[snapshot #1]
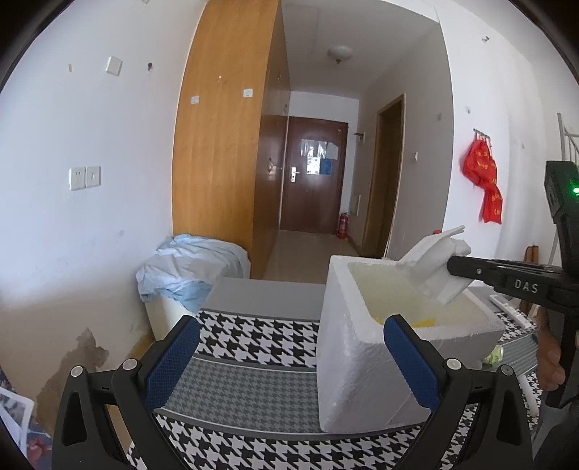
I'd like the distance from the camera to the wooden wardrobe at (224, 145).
The wooden wardrobe at (224, 145) sits about 123.6 centimetres away.
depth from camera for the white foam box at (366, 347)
13.9 centimetres.
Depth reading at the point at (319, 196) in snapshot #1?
It's roughly 381.1 centimetres from the lens.
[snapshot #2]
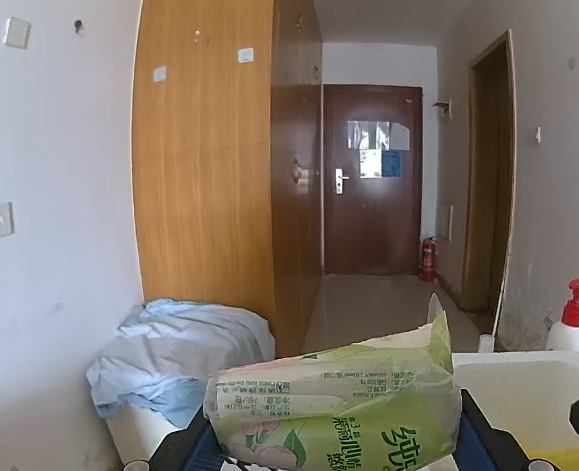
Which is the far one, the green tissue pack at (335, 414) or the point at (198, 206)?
The point at (198, 206) is deeper.
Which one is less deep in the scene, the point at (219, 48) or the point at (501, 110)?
the point at (219, 48)
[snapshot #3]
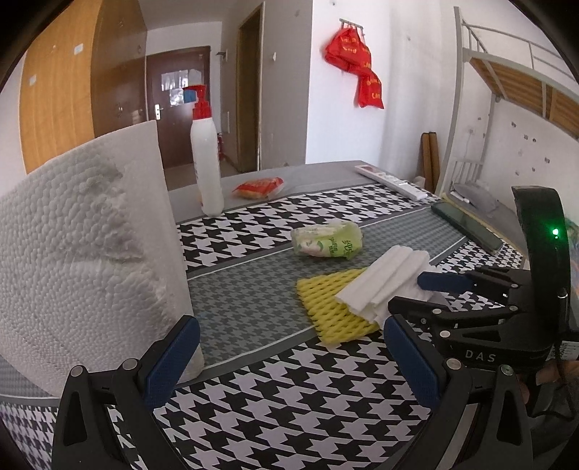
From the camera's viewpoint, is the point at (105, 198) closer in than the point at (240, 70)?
yes
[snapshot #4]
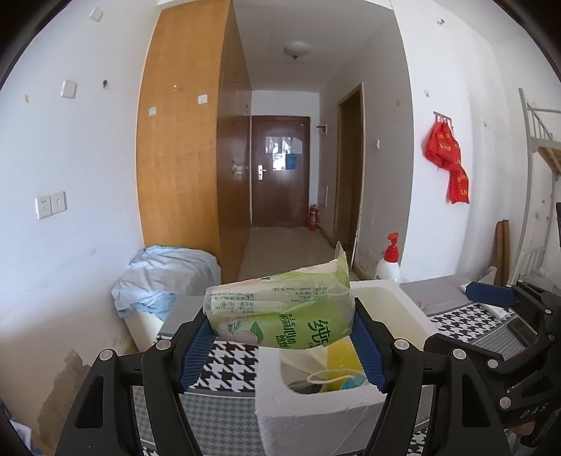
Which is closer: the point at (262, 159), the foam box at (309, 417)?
The nearer one is the foam box at (309, 417).
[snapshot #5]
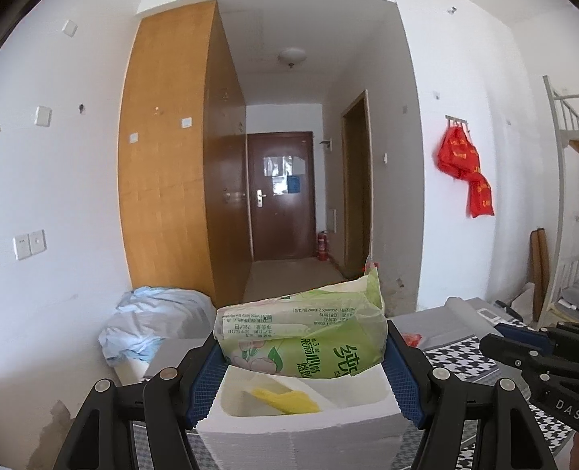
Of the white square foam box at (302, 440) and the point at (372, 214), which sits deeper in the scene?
The point at (372, 214) is farther.
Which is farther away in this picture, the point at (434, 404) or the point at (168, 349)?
the point at (168, 349)
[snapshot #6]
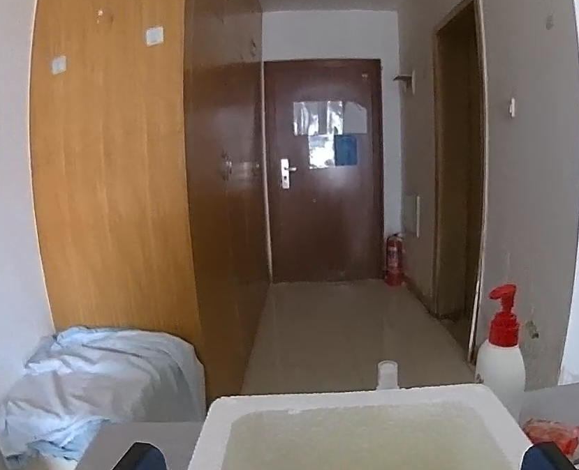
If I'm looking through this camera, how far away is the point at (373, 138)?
Somewhere near 377.3 centimetres.
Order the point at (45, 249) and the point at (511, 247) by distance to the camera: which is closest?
The point at (45, 249) is closest.
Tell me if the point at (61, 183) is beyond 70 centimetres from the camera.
yes
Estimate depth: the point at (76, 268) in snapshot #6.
Somewhere near 139.1 centimetres.
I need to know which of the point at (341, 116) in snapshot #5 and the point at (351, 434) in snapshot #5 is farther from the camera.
The point at (341, 116) in snapshot #5 sits farther back.
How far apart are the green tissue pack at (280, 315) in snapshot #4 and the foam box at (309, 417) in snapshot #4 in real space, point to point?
Around 8.2 centimetres.
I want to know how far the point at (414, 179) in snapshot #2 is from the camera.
Maybe 369.9 centimetres.
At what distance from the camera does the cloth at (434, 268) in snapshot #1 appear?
It's roughly 17.8 centimetres from the lens.
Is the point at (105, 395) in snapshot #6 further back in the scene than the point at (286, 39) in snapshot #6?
no
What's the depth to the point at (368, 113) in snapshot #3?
Depth: 135.7 centimetres.
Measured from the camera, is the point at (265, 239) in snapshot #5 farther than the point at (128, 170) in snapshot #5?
yes
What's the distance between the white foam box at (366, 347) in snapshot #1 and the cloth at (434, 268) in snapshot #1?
I get 10.4 centimetres.
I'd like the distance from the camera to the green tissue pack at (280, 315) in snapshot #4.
Roughly 9.6 centimetres.
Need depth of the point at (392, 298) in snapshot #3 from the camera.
The point at (392, 298) in snapshot #3 sits about 16.9 centimetres away.
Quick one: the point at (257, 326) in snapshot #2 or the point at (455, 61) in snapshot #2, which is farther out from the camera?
The farther one is the point at (455, 61) in snapshot #2.
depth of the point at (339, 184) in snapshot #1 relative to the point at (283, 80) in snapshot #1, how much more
The point at (339, 184) in snapshot #1 is farther by 179.5 centimetres.
